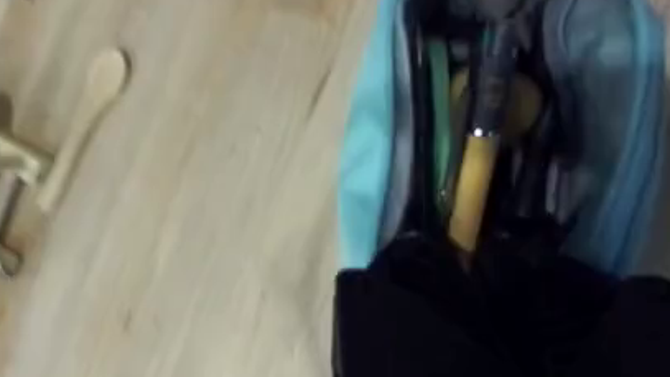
Prompt: Which has the lower depth value, the spot at pixel <331, 247> or the pouch at pixel <621, 114>? Use a full sentence.
Response: Measured from the camera, the closer of the spot at pixel <331, 247> and the pouch at pixel <621, 114> is the pouch at pixel <621, 114>.

Prompt: Depth to the yellow pen at pixel <474, 181>, please. Roughly is fine. Use a full sentence.
Response: Looking through the camera, the yellow pen at pixel <474, 181> is about 19 centimeters away.

Prompt: Of the spot at pixel <629, 242> and the spot at pixel <227, 292>, which sits deeper in the scene? Use a full sentence.
Response: Out of the spot at pixel <629, 242> and the spot at pixel <227, 292>, the one further from the camera is the spot at pixel <227, 292>.

Prompt: Estimate the distance from the camera to the spot at pixel <33, 318>. Roughly is fine. Use a full sentence.
Response: The camera sees the spot at pixel <33, 318> at a depth of 37 centimeters.

Prompt: what's the real distance the spot at pixel <94, 274> to the yellow pen at pixel <474, 181>
Roughly is fine. Use a full sentence.
Response: The segment joining the spot at pixel <94, 274> and the yellow pen at pixel <474, 181> has a length of 26 centimeters.

Prompt: Quick one: depth of the spot at pixel <94, 274>? Roughly is fine. Use a full sentence.
Response: In this image, the depth of the spot at pixel <94, 274> is roughly 36 centimeters.

Prompt: what depth is the spot at pixel <608, 234> at
Roughly is fine. Use a full sentence.
Response: The depth of the spot at pixel <608, 234> is 20 centimeters.

Prompt: Find the distance between the spot at pixel <227, 292> and the pouch at pixel <621, 114>. Roughly is fine. Use a full sentence.
Response: The Euclidean distance from the spot at pixel <227, 292> to the pouch at pixel <621, 114> measures 21 centimeters.

